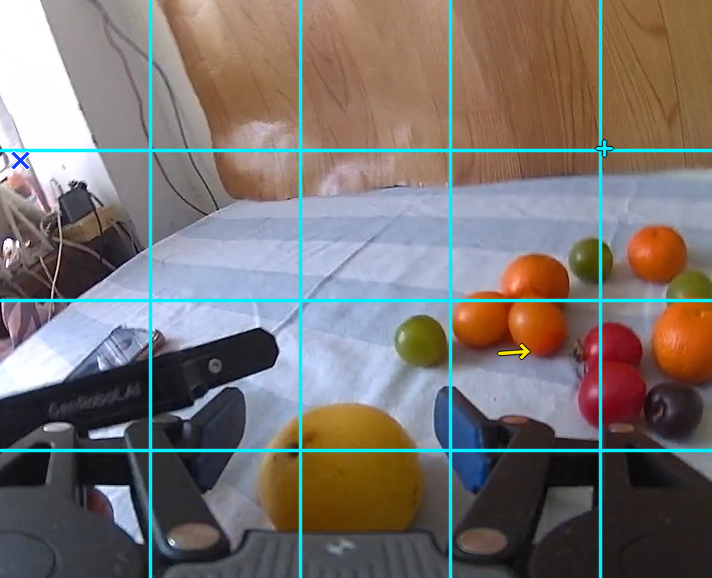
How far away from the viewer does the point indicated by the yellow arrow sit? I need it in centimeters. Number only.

23.8

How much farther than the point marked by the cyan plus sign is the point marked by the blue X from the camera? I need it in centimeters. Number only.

43.9

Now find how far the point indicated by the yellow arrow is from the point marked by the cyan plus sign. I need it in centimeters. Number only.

30.3

